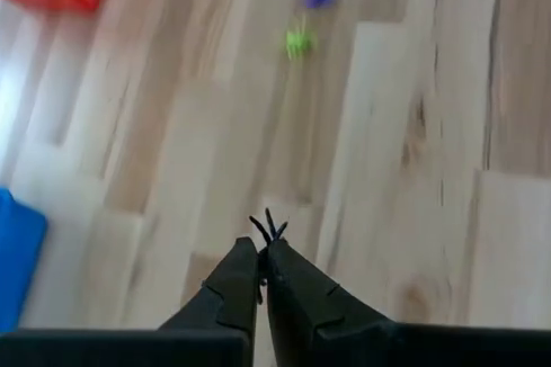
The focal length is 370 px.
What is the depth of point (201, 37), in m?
0.302
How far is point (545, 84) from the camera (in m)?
0.235
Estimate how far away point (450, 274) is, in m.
0.228
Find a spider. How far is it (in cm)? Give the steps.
Pixel: (299, 38)
Edges: (286, 51), (309, 31)
Span in the image = √((309 - 286)² + (51 - 31)²) = 30 px
Actual span ≈ 2.3 cm
Depth = focal length · actual span / span in the image = 370 · 2.3 / 30 = 28.4 cm
